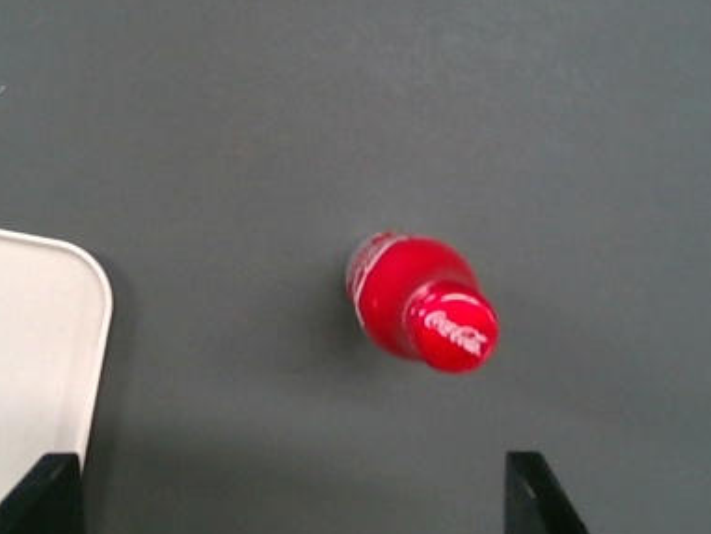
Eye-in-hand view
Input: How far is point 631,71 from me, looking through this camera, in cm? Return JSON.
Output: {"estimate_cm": 41}
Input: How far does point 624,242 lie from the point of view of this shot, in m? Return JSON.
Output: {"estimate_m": 0.41}
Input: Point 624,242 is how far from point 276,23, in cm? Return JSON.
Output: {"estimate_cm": 23}
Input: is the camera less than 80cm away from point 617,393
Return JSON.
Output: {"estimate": true}
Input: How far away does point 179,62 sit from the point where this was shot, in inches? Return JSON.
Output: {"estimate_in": 15}
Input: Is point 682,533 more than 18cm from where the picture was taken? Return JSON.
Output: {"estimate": true}
